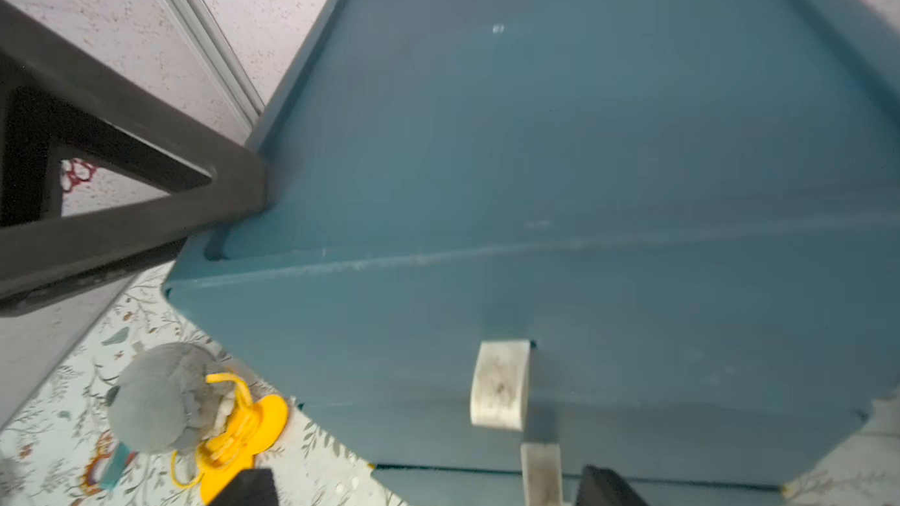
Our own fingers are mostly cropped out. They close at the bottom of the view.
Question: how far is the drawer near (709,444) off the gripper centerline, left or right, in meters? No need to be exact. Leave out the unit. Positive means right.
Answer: 0.10

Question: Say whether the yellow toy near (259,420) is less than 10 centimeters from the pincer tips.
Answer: No.

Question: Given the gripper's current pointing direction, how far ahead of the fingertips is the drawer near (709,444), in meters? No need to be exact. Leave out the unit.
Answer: 0.04

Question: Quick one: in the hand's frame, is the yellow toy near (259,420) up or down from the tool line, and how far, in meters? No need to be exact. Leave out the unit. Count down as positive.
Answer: 0.18

